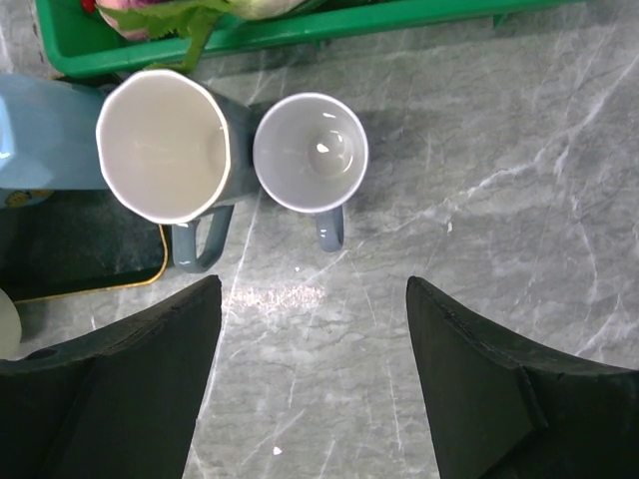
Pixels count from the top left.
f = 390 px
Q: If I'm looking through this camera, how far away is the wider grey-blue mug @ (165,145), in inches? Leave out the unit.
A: 10.5
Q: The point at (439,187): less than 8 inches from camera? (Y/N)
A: N
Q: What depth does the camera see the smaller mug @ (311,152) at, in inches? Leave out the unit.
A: 12.1
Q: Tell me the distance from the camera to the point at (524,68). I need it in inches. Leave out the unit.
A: 11.0
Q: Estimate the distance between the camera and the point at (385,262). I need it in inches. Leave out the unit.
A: 12.7
